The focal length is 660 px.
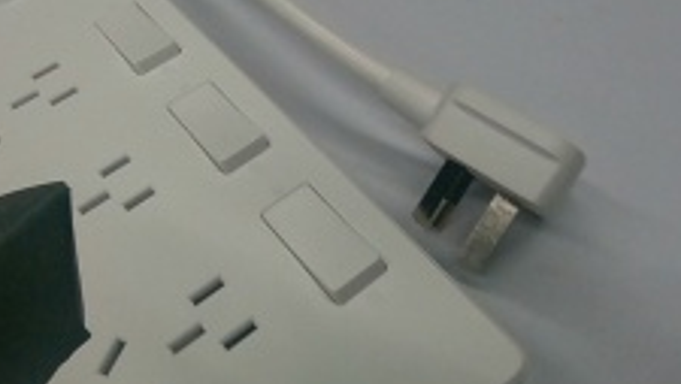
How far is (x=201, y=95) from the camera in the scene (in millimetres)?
173

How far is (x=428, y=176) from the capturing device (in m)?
0.185

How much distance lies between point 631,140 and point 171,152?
12.7cm

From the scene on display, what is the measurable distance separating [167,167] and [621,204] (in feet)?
0.389

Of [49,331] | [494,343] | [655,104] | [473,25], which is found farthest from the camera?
[473,25]

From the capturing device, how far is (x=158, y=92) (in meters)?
0.176

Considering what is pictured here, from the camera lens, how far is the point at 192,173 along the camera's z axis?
160 mm

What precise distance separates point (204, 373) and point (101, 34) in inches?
4.30

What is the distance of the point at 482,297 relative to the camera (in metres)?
0.165

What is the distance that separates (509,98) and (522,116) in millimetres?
54

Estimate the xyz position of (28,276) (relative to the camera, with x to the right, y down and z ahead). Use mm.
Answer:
(-36, 10, 76)

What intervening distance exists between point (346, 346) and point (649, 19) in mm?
154

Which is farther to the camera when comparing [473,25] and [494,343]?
[473,25]

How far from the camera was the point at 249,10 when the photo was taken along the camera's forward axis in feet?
0.747

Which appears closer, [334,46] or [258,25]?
[334,46]

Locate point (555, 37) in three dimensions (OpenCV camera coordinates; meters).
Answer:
(0.069, -0.050, 0.211)

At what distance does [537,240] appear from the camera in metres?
0.172

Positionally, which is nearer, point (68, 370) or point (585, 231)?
point (68, 370)

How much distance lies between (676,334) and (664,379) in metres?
0.012

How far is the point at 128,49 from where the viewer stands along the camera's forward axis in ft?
0.604

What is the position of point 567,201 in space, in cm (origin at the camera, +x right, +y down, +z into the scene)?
(6.1, 0.2, 17.8)

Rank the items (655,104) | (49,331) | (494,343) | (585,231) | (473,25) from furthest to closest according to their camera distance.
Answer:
(473,25) → (655,104) → (585,231) → (494,343) → (49,331)

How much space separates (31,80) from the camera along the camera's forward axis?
7.18 inches
